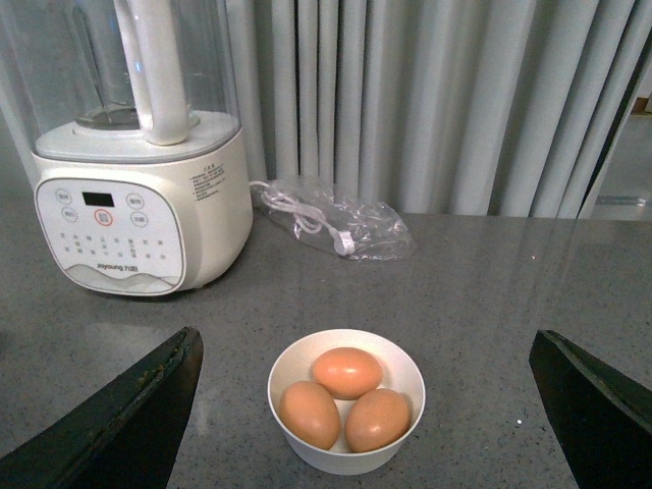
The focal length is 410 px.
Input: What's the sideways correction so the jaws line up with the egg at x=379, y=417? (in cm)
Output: The left/right displacement of the egg at x=379, y=417 relative to the tool tip is 2.9 cm to the right.
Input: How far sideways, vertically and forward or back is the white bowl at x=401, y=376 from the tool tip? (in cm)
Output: To bring the fingertips to the white bowl, the gripper must move 5.3 cm to the right, 18.4 cm down and 15.8 cm forward.
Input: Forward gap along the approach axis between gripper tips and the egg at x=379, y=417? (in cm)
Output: Depth-wise, along the approach, the egg at x=379, y=417 lies in front of the fingers by 11.1 cm.
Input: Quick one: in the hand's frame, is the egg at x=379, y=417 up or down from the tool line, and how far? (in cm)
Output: The gripper's vertical error to the egg at x=379, y=417, expressed in its own frame, is 17.3 cm down.
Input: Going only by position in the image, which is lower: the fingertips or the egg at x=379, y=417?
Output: The egg at x=379, y=417 is lower in the image.
